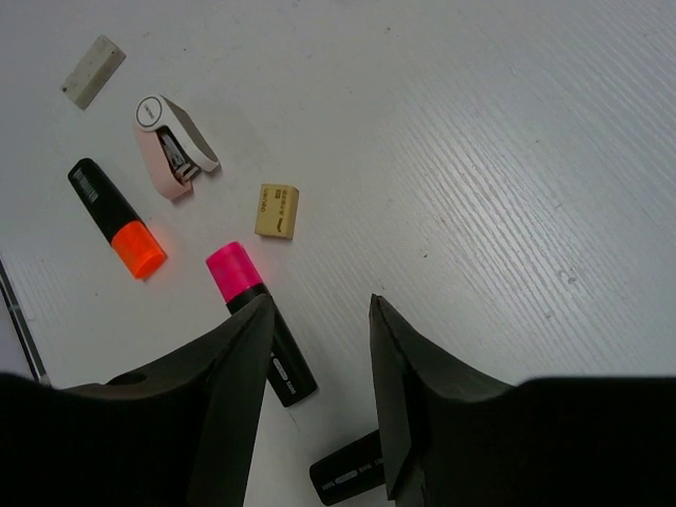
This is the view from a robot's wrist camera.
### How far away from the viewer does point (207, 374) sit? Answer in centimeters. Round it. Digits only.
8

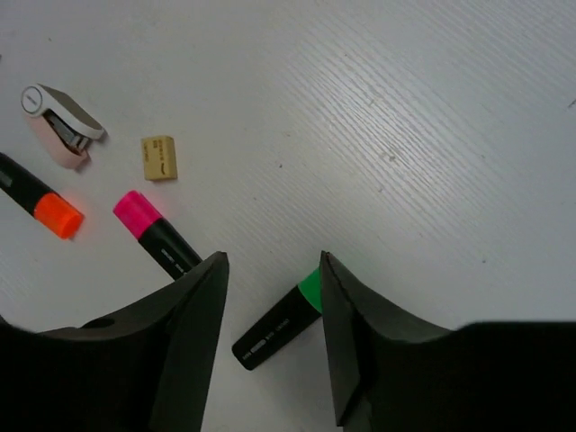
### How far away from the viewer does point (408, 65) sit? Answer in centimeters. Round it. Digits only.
24

